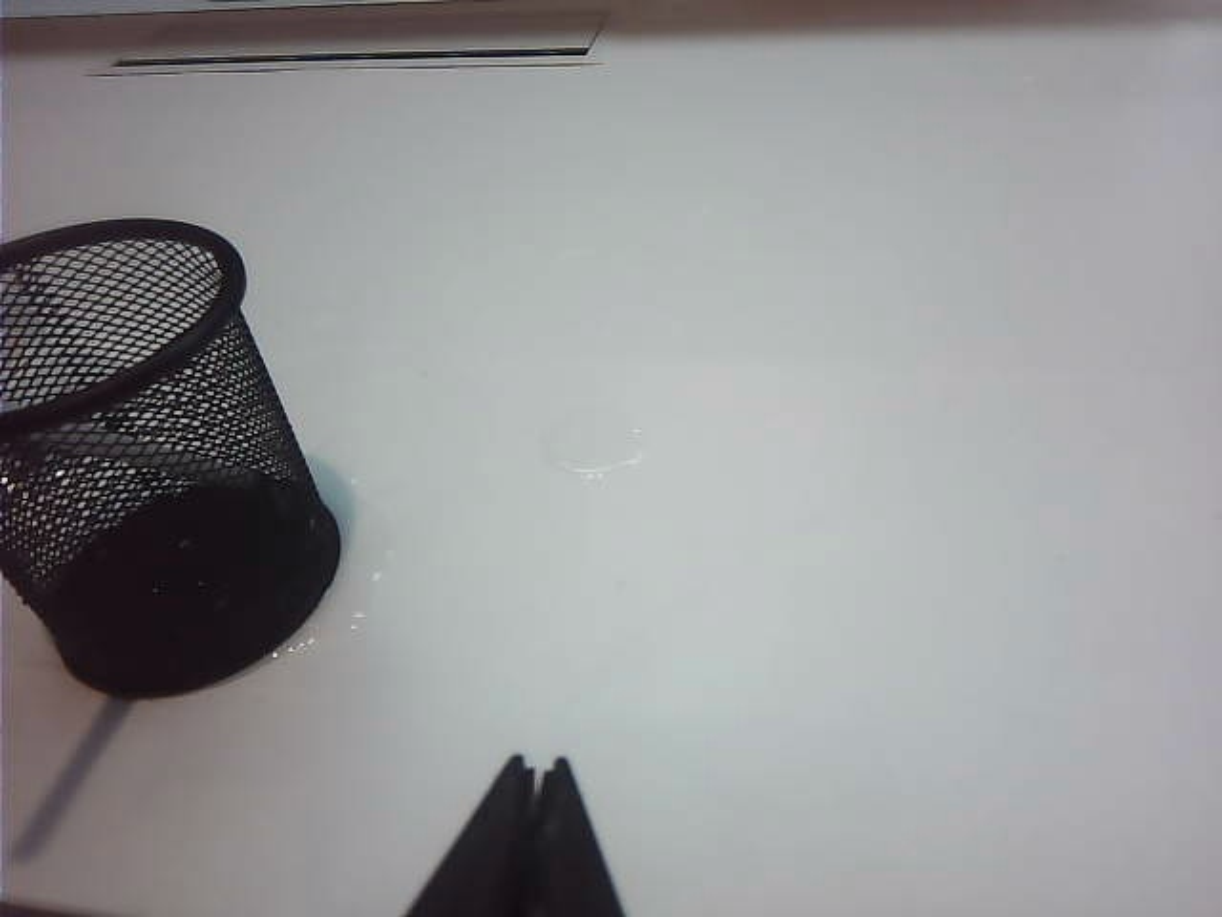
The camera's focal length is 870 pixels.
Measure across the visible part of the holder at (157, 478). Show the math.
True size ≈ 13.0 cm
Opposite edges: (53, 229), (217, 682)
Size in the image = √((217 − 53)² + (682 − 229)²) = 482 px
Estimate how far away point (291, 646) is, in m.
0.249
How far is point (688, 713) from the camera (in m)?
0.224
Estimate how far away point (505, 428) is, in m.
0.313
